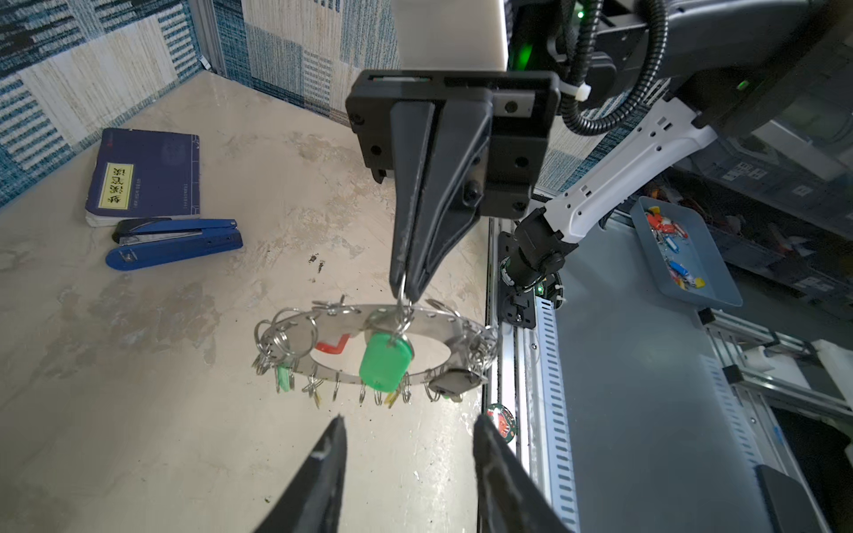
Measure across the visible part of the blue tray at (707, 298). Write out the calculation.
Actual size ≈ 28.4 cm
Edges: (654, 199), (706, 307)
Apparent size = √((706 − 654)² + (307 − 199)²) = 120 px
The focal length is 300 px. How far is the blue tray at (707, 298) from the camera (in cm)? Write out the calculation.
Depth = focal length × actual size / apparent size = 300 × 28.4 / 120 = 71.0 cm
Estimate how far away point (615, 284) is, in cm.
65.6
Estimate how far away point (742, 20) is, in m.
0.235
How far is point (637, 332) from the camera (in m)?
0.596
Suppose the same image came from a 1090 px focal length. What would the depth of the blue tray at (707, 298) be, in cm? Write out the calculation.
Depth = focal length × actual size / apparent size = 1090 × 28.4 / 120 = 258.0 cm
